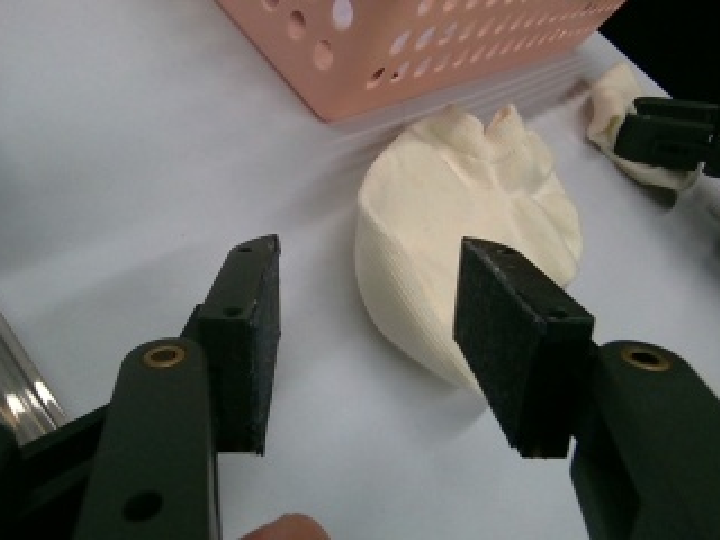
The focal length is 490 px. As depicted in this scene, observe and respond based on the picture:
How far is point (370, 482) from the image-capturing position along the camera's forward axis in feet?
0.397

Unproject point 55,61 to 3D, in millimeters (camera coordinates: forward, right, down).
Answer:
(139, -91, -63)

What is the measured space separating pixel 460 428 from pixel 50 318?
0.363ft

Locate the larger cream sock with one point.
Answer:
(457, 241)

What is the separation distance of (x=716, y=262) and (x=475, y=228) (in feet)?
0.601

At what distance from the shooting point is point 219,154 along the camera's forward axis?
15.1cm

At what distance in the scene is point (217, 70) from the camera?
0.170m

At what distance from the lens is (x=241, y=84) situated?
17.2 cm

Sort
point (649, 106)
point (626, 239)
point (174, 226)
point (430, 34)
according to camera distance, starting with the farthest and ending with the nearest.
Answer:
1. point (649, 106)
2. point (626, 239)
3. point (430, 34)
4. point (174, 226)

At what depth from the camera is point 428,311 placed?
12.3cm

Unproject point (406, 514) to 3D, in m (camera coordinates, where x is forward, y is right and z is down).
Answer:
(0.122, 0.011, 0.060)

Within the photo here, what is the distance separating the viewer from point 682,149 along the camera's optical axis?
0.865ft

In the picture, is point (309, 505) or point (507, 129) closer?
point (309, 505)

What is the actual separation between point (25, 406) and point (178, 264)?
48 mm

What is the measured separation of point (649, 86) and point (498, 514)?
369 millimetres

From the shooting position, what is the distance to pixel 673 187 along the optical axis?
0.280 meters

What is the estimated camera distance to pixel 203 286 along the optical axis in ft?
0.413

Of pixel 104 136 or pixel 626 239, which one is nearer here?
pixel 104 136
